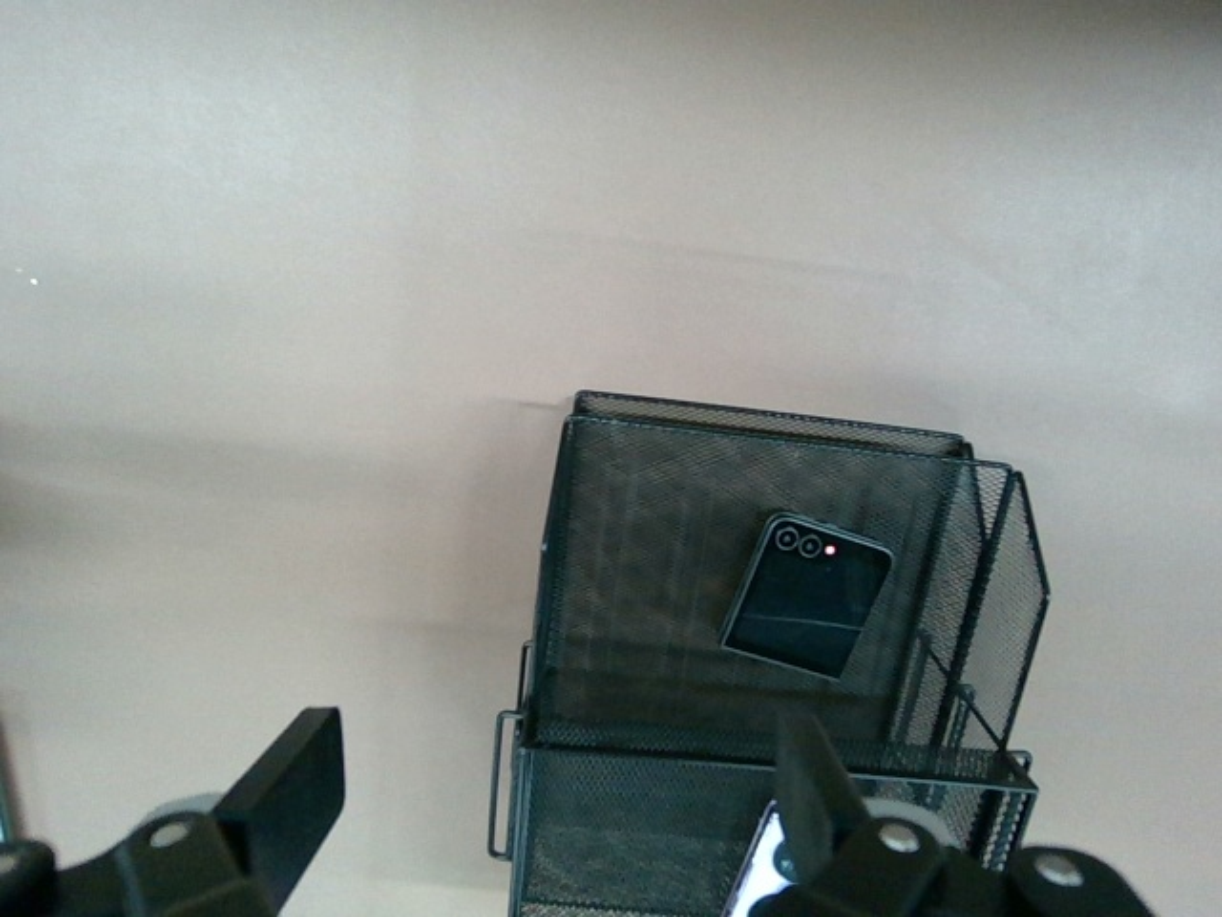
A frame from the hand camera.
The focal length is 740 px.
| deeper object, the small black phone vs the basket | the basket |
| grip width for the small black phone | 7 centimeters |
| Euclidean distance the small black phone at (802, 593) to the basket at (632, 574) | 12 centimeters |
